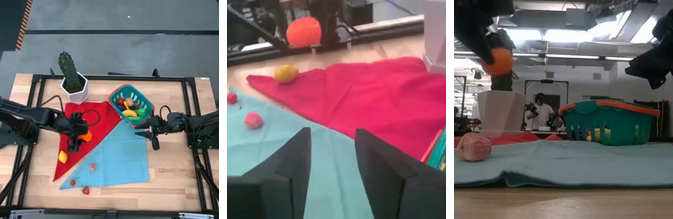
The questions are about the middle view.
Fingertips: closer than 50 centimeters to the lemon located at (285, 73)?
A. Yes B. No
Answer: A.
